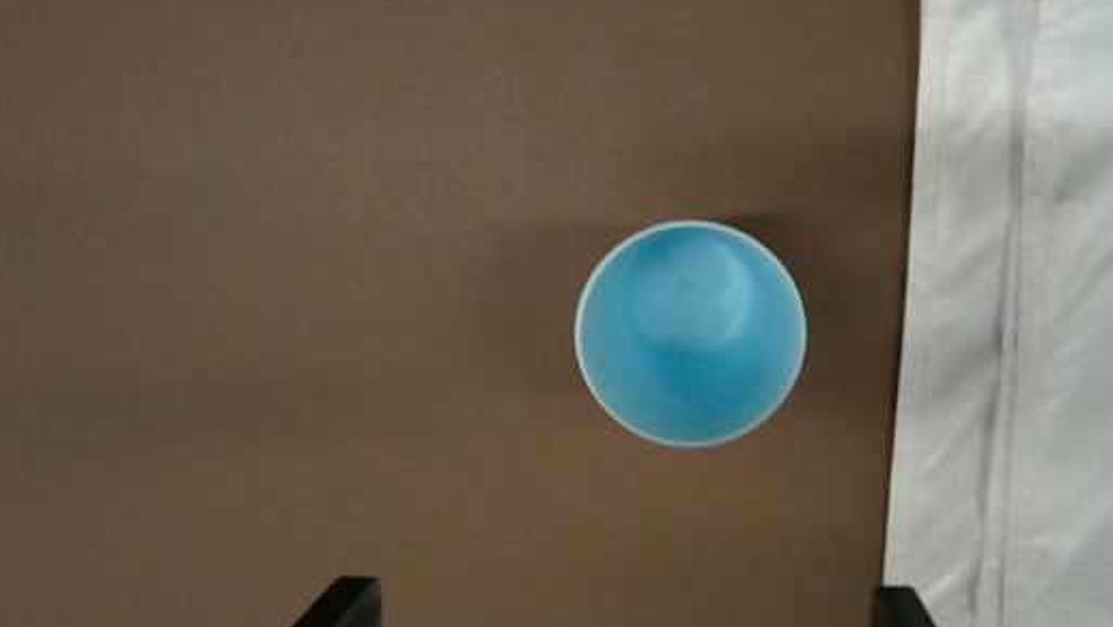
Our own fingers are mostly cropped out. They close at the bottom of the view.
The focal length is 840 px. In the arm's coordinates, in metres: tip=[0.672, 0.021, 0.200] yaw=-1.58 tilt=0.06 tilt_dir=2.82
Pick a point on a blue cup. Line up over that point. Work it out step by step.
Blue cup: at (689, 326)
Where the gripper would land: (658, 435)
Error right in the image ≈ 0.010 m
Error up in the image ≈ 0.025 m
Image right, in the arm's axes = (cos(yaw), sin(yaw)) = (cos(-1.58), sin(-1.58)) = (-0.009, -1.000)
Image up, in the arm's axes = (-sin(yaw), cos(yaw)) = (1.000, -0.009)
Move = error right × image right + error up × image up = 0.010 × (-0.009, -1.000) + 0.025 × (1.000, -0.009) = (0.025, -0.010) m
Target = tip + move = (0.672, 0.021) + (0.025, -0.010) = (0.697, 0.011) m
Distance to move = √(0.025² + (-0.010)²) = 0.027 m
Lined up to begin with (within 0.02 m)? 0.027 ≥ 0.02, so no
